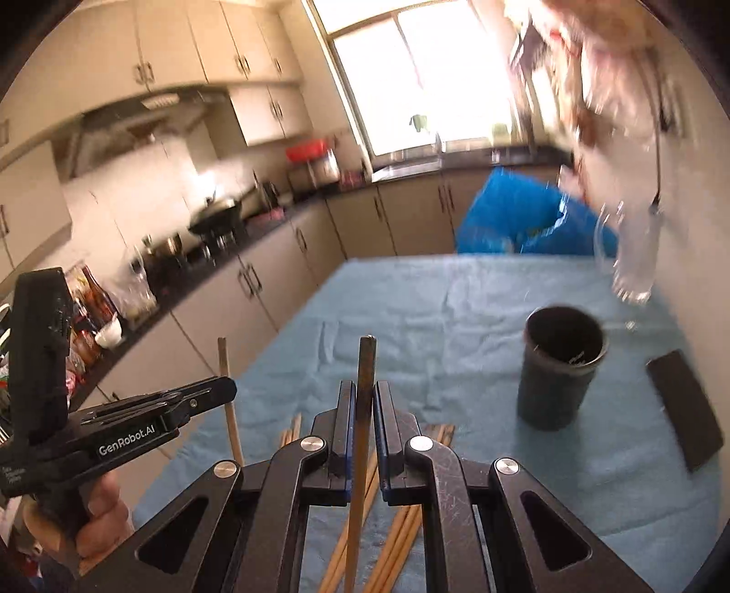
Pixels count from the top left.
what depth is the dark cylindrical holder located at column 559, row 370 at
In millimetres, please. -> 169 millimetres
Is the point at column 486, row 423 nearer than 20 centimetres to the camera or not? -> No
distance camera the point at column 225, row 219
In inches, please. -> 48.1 inches
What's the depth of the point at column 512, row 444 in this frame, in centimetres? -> 22.2 centimetres
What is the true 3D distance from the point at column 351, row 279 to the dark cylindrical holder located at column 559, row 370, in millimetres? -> 487 millimetres
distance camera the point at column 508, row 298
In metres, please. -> 0.400 metres
